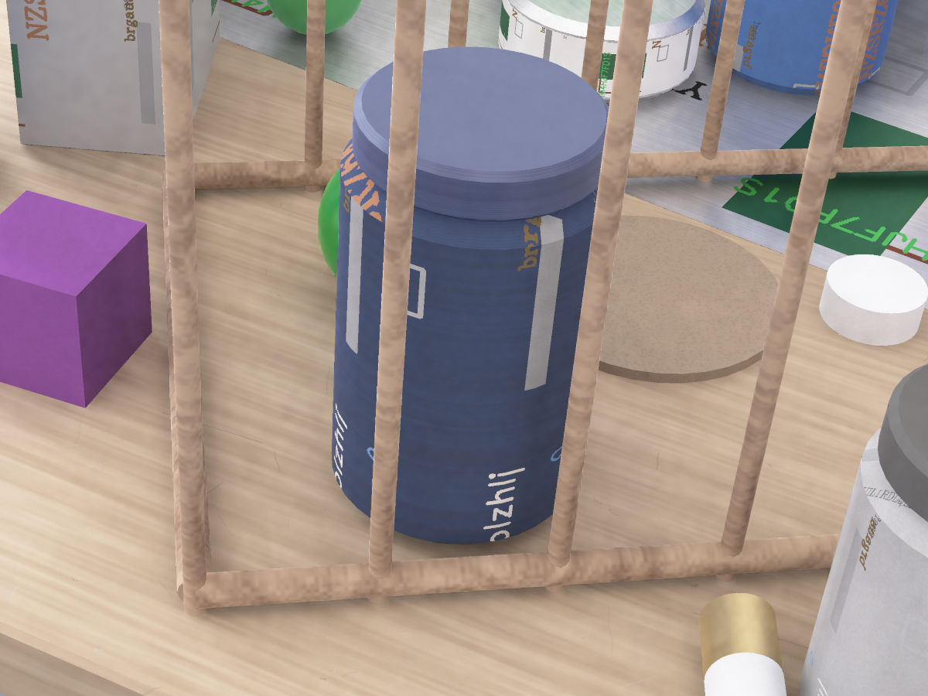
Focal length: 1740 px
| d(point <660, 15>, the battery at <741, 647>) | 331 millimetres |
| depth of the cube at <69, 296> | 519 millimetres |
| the coaster at <684, 304> vs the jar at <469, 289> closest | the jar |
| direct distance the coaster at <684, 304>–point <67, 67> | 242 millimetres |
